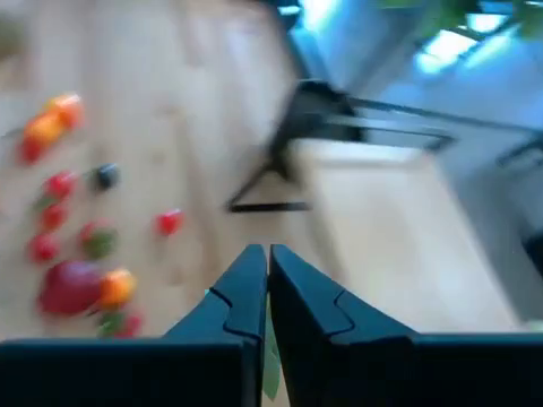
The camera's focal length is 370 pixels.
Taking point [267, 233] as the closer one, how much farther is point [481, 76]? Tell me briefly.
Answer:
It's 9.0 feet farther away.
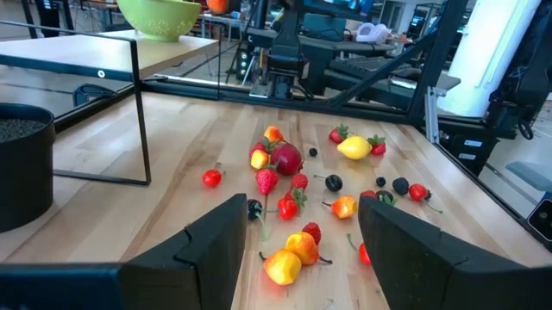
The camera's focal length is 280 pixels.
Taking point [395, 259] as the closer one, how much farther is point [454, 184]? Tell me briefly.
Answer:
It's 1.4 feet farther away.
